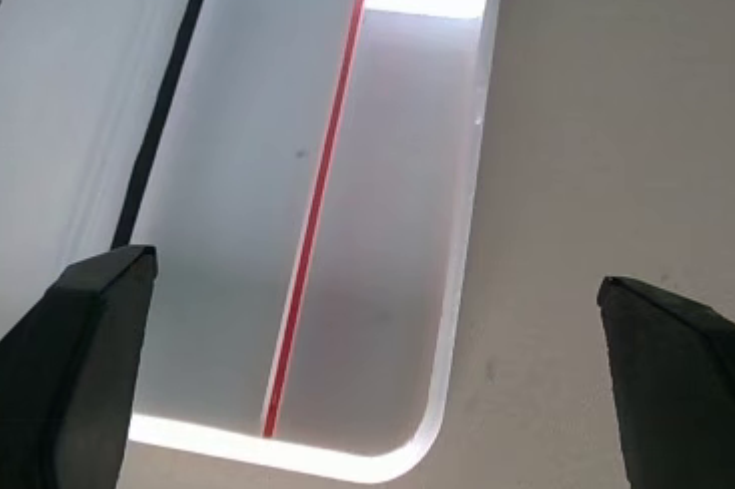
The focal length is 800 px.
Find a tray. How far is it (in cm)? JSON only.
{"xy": [287, 235], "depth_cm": 20.7}
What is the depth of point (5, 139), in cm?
17.9
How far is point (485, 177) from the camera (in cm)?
21.1
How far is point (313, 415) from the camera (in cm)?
18.4
